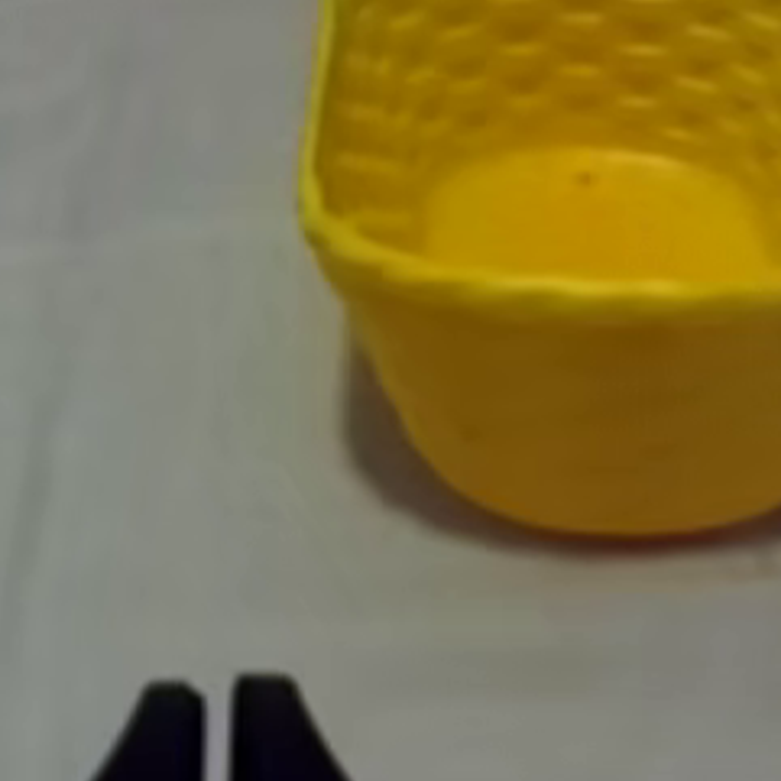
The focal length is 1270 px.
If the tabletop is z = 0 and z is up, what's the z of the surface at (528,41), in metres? Roughly 0.049 meters
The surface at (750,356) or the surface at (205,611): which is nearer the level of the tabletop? The surface at (205,611)
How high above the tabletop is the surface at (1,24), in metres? Roughly 0.000 meters
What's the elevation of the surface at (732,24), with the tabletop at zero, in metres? Roughly 0.062 meters
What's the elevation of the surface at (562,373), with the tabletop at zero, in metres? Roughly 0.079 meters
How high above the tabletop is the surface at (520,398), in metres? Roughly 0.067 meters
